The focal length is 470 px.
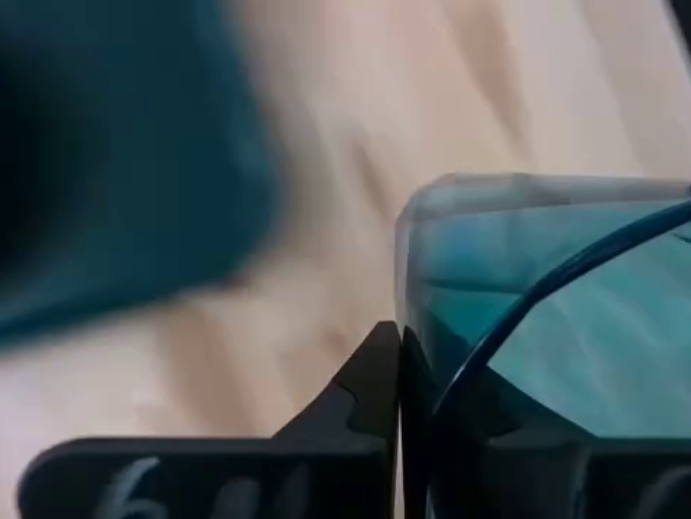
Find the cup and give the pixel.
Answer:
[593, 317]

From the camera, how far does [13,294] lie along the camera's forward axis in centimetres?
33.6

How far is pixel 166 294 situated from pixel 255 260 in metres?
0.067

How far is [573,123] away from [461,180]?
0.085 meters

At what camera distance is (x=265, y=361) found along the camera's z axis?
12.57 inches

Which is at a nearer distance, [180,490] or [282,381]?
[180,490]

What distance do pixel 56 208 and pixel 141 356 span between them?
12.1 centimetres

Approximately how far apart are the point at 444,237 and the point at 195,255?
17.0cm

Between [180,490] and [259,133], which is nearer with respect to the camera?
[180,490]

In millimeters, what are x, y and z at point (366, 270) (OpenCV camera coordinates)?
(14, 7, 316)

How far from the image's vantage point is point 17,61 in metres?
0.340

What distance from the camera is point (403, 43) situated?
1.044 ft

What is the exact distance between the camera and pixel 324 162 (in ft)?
1.052

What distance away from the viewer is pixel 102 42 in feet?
1.100

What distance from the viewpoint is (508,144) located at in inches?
12.20

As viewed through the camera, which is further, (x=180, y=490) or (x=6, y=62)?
(x=6, y=62)

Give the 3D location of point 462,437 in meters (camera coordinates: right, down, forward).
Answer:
(0.017, 0.025, 0.065)

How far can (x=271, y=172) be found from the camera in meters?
0.323
